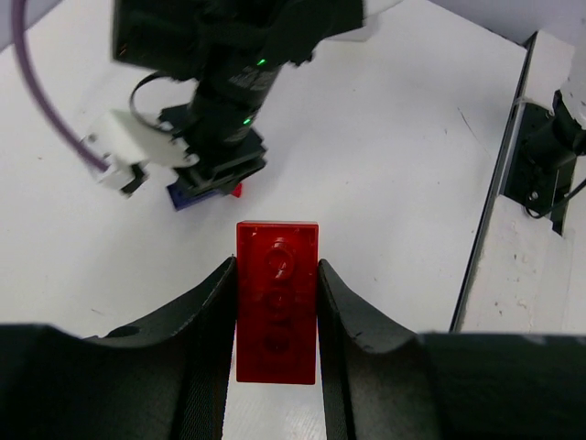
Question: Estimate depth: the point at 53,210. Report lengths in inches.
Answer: 16.5 in.

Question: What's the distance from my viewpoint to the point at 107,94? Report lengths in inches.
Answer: 19.1 in.

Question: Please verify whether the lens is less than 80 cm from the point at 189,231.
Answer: Yes.

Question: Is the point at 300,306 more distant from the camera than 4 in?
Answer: Yes.

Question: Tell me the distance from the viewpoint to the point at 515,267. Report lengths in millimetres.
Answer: 488 mm.

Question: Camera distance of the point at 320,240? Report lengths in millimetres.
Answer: 459 mm.

